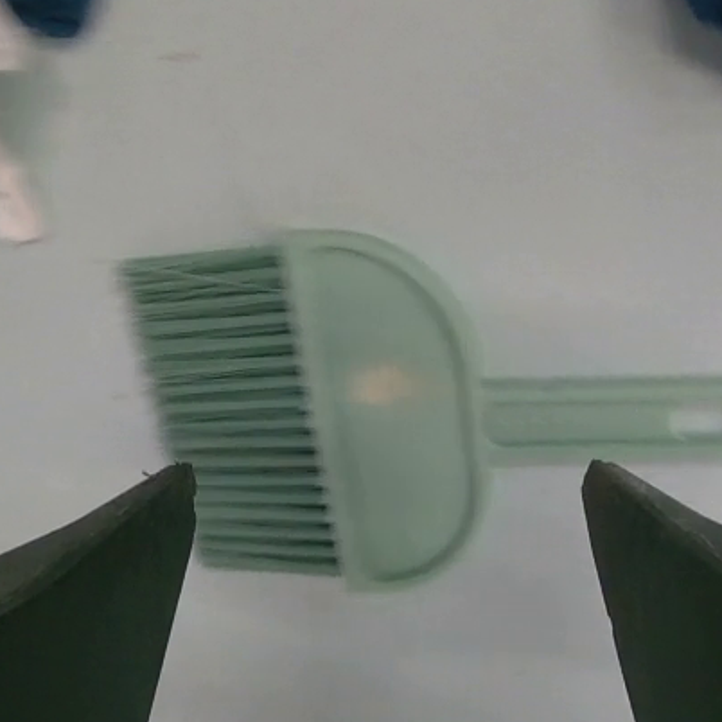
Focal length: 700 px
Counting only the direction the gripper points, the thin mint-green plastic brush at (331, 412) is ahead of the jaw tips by 5.1 centimeters.
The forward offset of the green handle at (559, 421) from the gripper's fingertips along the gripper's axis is 3.6 centimeters.
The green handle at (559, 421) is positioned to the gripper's right.
